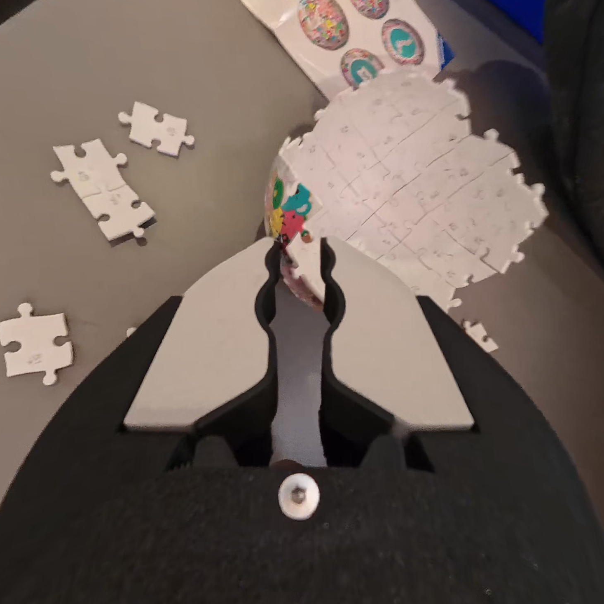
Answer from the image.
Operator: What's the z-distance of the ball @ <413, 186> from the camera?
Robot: The ball @ <413, 186> is at a depth of 18 centimetres.
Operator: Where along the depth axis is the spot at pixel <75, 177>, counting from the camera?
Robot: The spot at pixel <75, 177> is at a depth of 18 centimetres.
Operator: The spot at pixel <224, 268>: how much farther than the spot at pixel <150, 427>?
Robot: Compared with the spot at pixel <150, 427>, the spot at pixel <224, 268> is farther from the lens by 4 centimetres.
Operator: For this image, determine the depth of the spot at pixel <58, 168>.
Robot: The z-distance from the camera to the spot at pixel <58, 168> is 18 centimetres.
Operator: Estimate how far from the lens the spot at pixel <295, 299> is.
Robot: The depth of the spot at pixel <295, 299> is 22 centimetres.
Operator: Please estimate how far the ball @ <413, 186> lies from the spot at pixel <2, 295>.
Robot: Measured point to point, the ball @ <413, 186> and the spot at pixel <2, 295> are 22 centimetres apart.
